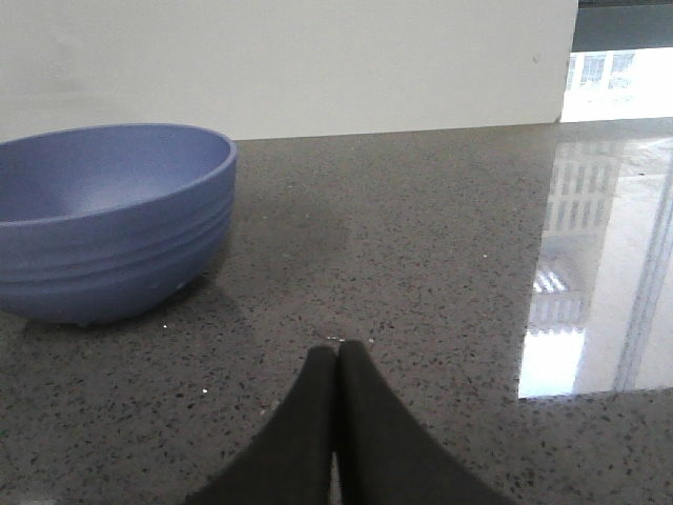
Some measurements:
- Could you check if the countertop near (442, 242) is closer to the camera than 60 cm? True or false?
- True
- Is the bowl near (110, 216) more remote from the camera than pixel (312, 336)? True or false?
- False
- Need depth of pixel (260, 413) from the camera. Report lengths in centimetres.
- 20.3 cm from the camera.
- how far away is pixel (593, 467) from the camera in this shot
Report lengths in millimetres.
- The depth is 177 mm.
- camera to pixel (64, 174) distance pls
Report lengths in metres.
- Estimated at 0.308 m.
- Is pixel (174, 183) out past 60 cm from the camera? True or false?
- False
